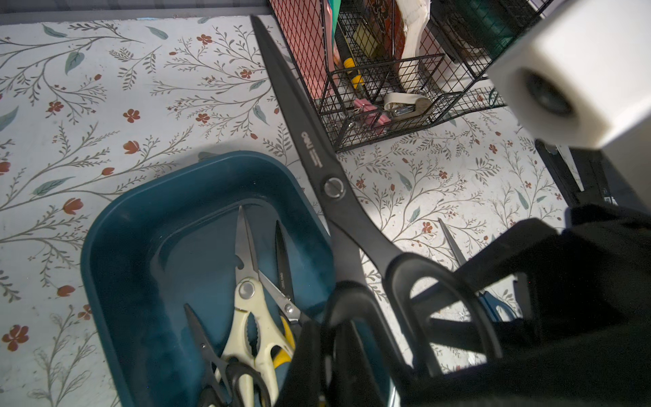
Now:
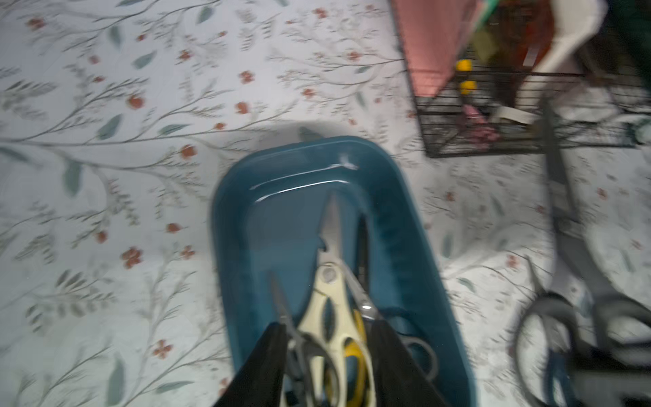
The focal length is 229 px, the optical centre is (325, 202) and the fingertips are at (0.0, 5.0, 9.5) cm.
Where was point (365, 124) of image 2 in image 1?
[268, 136]
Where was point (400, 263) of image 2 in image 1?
[316, 259]
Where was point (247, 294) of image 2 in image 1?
[158, 337]
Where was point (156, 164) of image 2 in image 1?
[34, 228]
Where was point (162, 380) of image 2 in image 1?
out of view
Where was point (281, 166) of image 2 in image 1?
[171, 197]
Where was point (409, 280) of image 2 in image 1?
[326, 273]
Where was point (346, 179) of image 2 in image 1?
[254, 195]
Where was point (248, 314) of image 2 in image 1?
[162, 357]
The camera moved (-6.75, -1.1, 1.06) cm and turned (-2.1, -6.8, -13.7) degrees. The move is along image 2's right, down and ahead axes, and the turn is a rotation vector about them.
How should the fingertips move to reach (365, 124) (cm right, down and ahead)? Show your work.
Same point in image 1: (268, 136)
Lens distortion: small
With the camera's turn undone = (268, 136) rotated by (2.1, 6.8, 13.7) degrees = (313, 120)
Parallax in x = 313 − 365 = -52 px
Pixels from centre = 313 − 325 = -12 px
Depth = (focal length × move right − pixels from centre × move ahead) / parallax = (229 × (-6.75) − (-12) × 1.06) / (-52) = (-1545.75 − (-12.72)) / (-52) = -1533.03 / (-52) = 29.5 cm
Right of the camera ≈ 5.3 cm
Down from the camera ≈ -9.4 cm
From the fingertips = (right, down, depth) − fingertips = (5.3, -9.4, 29.5) − (0.0, 5.0, 9.5) = (5.3, -14.4, 20.0) cm
Is that point where the fingertips would close? no
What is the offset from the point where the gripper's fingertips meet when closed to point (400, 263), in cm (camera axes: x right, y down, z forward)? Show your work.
Same point in image 1: (316, 259)
Lens distortion: small
With the camera's turn undone = (316, 259) rotated by (2.1, 6.8, 13.7) degrees = (331, 250)
Parallax in x = 331 − 400 = -69 px
Pixels from centre = 331 − 325 = 6 px
Depth = (focal length × move right − pixels from centre × move ahead) / parallax = (229 × (-6.75) − 6 × 1.06) / (-69) = (-1545.75 − 6.36) / (-69) = -1552.11 / (-69) = 22.5 cm
Right of the camera ≈ 7.5 cm
Down from the camera ≈ 5.6 cm
From the fingertips = (right, down, depth) − fingertips = (7.5, 5.6, 22.5) − (0.0, 5.0, 9.5) = (7.5, 0.6, 13.0) cm
Is that point where the fingertips would close? no
